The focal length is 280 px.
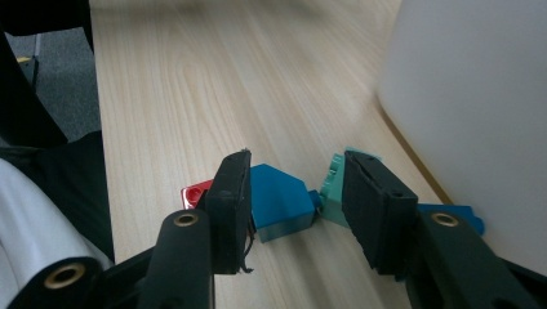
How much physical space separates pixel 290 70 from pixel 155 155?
118 mm

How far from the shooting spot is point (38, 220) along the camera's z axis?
0.20 m

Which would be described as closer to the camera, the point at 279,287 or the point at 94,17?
the point at 279,287

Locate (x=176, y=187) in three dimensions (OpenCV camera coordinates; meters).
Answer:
(-0.060, 0.020, 0.173)

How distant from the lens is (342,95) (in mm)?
204

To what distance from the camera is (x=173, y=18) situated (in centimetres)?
25.9

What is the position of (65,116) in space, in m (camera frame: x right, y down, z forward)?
(-0.747, -0.136, 1.000)

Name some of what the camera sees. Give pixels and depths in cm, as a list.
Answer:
- teal block (332, 193): 13.4 cm
- blue block (280, 198): 13.4 cm

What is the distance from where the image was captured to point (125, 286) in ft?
0.20

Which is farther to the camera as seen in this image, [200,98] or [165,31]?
[165,31]

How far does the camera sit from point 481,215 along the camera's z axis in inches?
5.24

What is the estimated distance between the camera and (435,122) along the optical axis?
0.463ft

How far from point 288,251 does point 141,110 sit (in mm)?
145

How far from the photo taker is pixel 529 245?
0.377 ft

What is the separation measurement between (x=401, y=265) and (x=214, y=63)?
0.20 m

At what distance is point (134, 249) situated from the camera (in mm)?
155

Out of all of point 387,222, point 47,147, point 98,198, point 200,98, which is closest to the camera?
point 387,222

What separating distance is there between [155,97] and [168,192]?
8.1 centimetres
